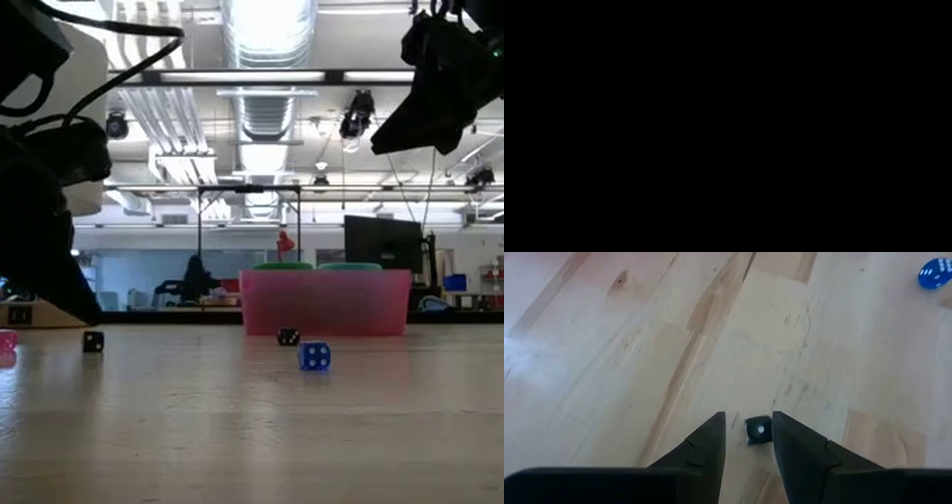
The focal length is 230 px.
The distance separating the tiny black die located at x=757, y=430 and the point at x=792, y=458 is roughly 34 millimetres.
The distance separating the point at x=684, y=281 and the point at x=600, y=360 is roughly 79 millimetres.
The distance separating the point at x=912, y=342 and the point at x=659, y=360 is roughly 163 millimetres.
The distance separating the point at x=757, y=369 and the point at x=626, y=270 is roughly 122 millimetres.
